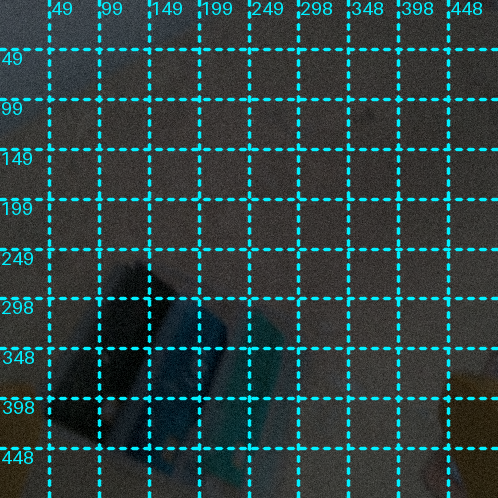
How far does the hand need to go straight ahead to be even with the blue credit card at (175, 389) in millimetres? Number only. 88
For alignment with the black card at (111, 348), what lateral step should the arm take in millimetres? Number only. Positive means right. -64
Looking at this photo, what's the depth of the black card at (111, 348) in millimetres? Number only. 209
